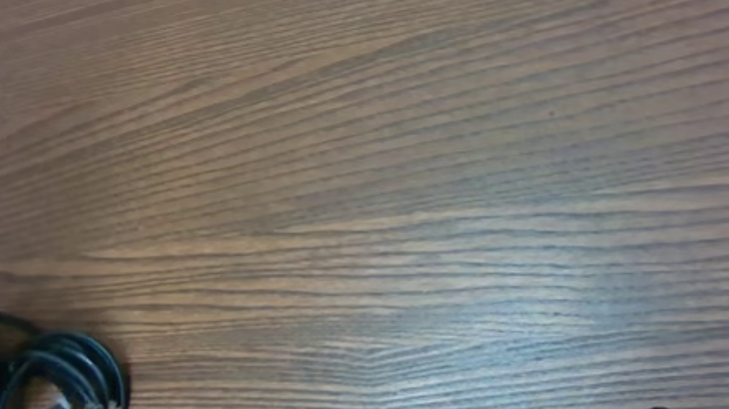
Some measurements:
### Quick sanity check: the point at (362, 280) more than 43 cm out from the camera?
No.

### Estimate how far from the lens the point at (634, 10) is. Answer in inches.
It's about 12.1 in away.

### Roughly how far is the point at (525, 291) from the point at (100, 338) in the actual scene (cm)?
Approximately 25.4 cm.

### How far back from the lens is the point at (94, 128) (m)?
Around 0.397 m.

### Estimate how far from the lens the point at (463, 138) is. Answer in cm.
It's about 30.9 cm away.

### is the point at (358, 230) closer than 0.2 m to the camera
No.

